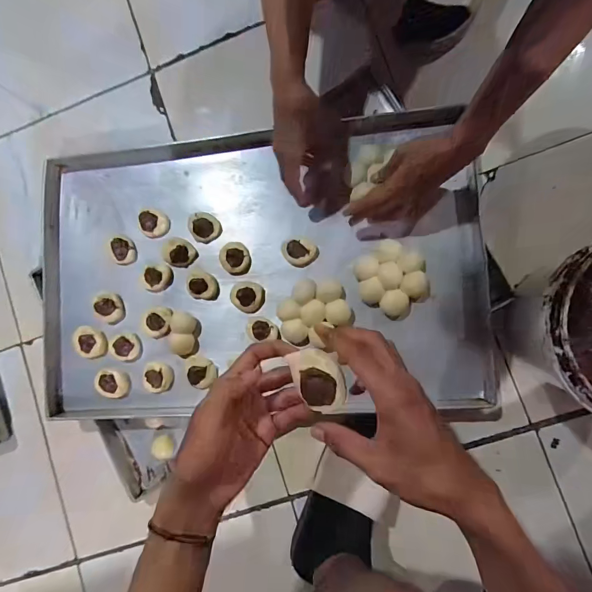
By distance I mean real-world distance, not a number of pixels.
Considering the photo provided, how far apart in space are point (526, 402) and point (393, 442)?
1.286 feet

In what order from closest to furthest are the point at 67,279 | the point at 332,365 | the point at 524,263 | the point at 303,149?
the point at 332,365, the point at 303,149, the point at 524,263, the point at 67,279

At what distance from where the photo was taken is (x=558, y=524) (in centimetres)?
51.6

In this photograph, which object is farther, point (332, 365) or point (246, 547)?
point (246, 547)

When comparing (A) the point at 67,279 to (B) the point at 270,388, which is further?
(A) the point at 67,279

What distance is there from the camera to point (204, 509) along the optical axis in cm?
29.4

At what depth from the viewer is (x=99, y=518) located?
2.126ft

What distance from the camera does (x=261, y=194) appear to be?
22.54 inches

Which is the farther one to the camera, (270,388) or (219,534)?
(219,534)

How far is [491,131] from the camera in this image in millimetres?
432

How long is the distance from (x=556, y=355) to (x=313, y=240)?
351mm

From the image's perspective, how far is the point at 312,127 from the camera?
0.476m

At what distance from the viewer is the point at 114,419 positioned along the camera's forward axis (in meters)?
0.591

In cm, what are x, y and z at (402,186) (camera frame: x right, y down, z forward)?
(14.7, -15.1, 48.2)

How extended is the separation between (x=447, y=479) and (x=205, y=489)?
7.58 inches

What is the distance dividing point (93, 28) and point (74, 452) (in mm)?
926

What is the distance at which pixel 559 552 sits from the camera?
0.509 meters

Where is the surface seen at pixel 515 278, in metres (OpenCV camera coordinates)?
(0.346, -0.027, 0.551)

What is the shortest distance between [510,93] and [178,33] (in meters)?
0.728

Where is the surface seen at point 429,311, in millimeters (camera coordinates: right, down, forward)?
(206, 24, 537)

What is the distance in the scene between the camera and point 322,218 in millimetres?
563

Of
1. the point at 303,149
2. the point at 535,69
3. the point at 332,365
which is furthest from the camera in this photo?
the point at 303,149

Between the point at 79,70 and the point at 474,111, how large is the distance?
0.850 meters
